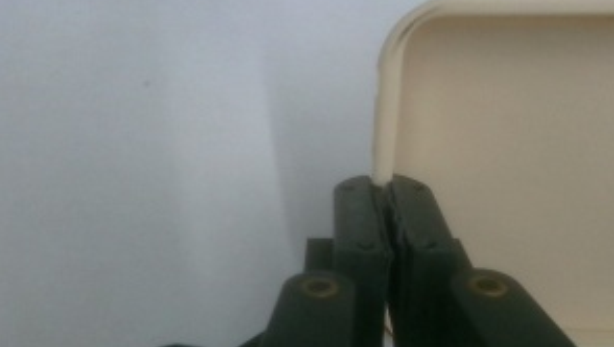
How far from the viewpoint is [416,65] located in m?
0.117

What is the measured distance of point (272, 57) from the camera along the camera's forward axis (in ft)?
0.525

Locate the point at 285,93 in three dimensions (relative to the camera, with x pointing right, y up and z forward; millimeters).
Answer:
(-7, 27, 157)

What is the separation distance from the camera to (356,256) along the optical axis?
0.252ft

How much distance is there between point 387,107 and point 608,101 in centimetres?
6.1

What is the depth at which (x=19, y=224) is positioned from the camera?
5.35 inches

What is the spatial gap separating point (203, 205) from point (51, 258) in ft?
0.147

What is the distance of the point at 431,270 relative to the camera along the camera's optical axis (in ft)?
0.244

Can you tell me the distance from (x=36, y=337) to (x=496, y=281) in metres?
0.123

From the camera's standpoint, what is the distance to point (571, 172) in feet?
0.395

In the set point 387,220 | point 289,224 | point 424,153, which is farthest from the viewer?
point 289,224

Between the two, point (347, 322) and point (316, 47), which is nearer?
point (347, 322)

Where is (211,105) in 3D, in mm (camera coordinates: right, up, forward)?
(-31, 22, 153)

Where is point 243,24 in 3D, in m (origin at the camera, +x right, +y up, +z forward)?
(-0.022, 0.052, 0.162)

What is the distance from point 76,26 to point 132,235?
72 mm

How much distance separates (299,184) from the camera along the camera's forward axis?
0.149 m

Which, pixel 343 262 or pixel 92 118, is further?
pixel 92 118

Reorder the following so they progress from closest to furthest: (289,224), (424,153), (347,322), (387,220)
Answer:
1. (347,322)
2. (387,220)
3. (424,153)
4. (289,224)

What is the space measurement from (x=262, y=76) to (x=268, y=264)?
0.209 feet

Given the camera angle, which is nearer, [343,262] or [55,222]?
[343,262]

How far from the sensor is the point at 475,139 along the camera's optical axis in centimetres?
12.1

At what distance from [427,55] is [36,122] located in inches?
4.65

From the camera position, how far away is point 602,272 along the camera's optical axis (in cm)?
12.4
